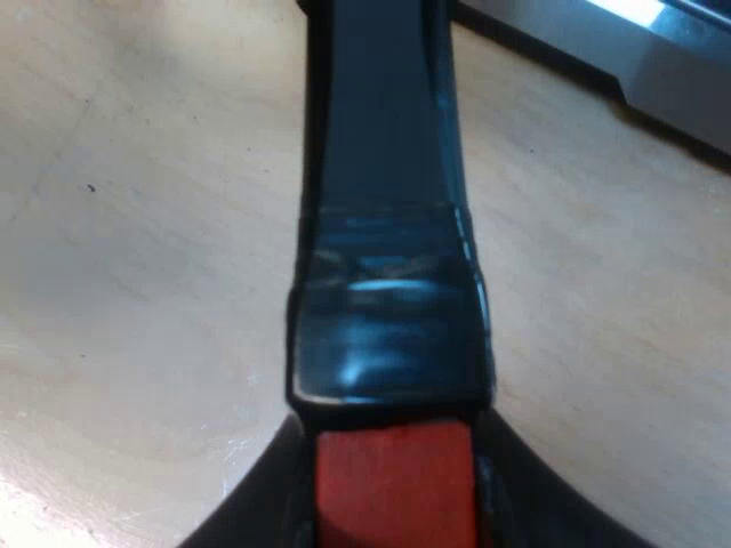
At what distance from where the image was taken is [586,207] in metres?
0.306

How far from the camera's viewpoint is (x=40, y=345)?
277 mm

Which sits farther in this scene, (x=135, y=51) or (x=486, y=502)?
(x=135, y=51)

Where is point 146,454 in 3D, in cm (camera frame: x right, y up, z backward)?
(-8.7, -6.4, -26.7)

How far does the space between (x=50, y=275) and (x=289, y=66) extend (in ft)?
0.450

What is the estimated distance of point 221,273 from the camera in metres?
0.289

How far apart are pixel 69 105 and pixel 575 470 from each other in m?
0.262

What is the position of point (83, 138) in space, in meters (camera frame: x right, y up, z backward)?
(-0.126, 0.064, -0.303)

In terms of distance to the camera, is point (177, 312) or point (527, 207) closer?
point (177, 312)

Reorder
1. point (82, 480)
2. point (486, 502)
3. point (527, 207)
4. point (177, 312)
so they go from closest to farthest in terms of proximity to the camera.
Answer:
point (486, 502) < point (82, 480) < point (177, 312) < point (527, 207)

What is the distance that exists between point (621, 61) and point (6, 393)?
0.902ft

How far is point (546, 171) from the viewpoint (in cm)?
31.0

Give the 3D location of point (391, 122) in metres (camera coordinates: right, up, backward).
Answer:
(0.002, 0.022, -0.095)

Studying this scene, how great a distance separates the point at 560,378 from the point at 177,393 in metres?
0.152

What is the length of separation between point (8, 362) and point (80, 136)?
100 mm

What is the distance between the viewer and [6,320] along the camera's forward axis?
0.279 m

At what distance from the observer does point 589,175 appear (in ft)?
1.019

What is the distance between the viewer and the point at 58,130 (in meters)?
0.304

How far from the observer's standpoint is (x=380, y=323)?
89 mm

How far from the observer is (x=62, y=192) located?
296 millimetres

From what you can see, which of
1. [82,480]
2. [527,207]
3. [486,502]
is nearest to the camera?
[486,502]

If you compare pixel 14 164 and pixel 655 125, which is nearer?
pixel 14 164

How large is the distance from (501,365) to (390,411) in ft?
0.666
